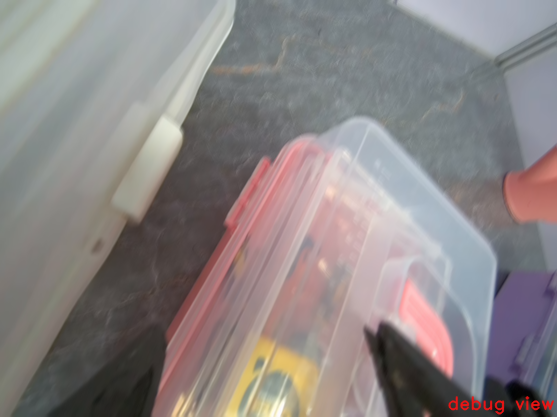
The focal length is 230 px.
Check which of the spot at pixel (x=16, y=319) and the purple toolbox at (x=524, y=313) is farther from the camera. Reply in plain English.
The purple toolbox at (x=524, y=313) sits farther back.

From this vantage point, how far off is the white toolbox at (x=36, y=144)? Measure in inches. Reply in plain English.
That's 2.4 in.

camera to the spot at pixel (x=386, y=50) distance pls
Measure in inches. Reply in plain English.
Close to 14.2 in.

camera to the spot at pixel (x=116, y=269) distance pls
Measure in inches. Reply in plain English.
Close to 6.3 in.

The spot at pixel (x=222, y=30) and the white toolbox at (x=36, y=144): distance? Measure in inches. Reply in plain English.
Just about 5.0 in.

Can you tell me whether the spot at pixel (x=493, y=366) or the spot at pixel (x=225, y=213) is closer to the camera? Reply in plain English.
Looks like the spot at pixel (x=225, y=213).

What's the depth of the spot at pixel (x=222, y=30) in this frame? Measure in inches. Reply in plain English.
Approximately 5.7 in.

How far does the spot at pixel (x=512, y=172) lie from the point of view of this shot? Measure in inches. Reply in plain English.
Roughly 19.3 in.

